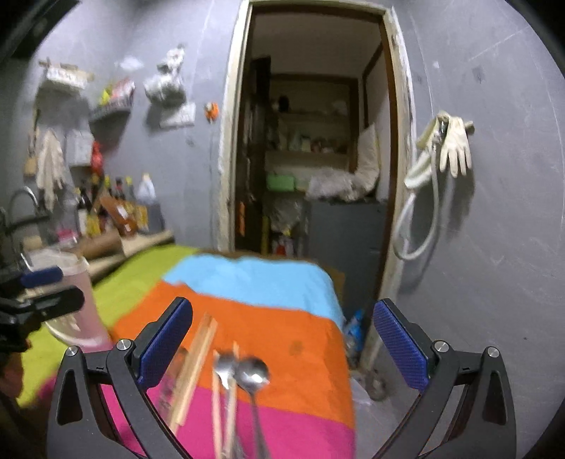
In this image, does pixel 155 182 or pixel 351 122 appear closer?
pixel 155 182

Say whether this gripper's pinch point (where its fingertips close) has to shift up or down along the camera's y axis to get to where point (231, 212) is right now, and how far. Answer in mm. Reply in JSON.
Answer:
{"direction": "up", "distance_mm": 131}

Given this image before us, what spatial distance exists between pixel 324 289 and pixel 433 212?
1.935ft

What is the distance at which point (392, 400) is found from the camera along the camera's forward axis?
2.356ft

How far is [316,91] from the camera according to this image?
5.887ft

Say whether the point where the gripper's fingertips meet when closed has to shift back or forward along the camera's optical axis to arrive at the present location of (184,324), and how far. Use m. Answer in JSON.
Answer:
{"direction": "back", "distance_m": 0.036}

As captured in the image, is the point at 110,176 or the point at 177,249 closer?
the point at 177,249

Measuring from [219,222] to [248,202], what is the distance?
73.3cm

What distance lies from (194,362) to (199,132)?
31.64 inches

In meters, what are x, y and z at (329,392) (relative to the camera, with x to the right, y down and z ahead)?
(0.057, 0.180, 0.198)

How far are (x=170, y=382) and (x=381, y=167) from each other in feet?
5.17

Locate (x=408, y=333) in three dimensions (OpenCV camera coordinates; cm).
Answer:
(5.3, 4.0, 7.2)

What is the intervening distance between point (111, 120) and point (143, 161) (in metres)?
0.38

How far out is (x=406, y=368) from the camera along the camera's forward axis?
0.214 ft

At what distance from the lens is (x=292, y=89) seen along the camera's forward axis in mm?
1813

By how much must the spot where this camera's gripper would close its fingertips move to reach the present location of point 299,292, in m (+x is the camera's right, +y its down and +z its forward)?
(0.035, 0.073, 0.280)

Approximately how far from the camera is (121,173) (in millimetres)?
811

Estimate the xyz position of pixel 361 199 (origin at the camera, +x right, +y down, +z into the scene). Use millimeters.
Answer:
(476, -214, 1212)

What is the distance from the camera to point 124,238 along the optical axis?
71.7cm

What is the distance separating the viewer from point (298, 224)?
1717 mm

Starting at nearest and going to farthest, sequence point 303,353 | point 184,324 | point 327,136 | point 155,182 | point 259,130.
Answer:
point 184,324 < point 303,353 < point 155,182 < point 259,130 < point 327,136

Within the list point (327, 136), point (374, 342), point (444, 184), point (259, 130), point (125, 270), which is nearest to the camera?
point (125, 270)

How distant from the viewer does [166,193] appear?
0.82 m

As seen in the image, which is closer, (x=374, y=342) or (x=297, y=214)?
(x=374, y=342)

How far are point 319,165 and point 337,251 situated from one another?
1.10m

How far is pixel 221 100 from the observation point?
719 millimetres

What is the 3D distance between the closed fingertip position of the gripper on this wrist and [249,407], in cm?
15.3
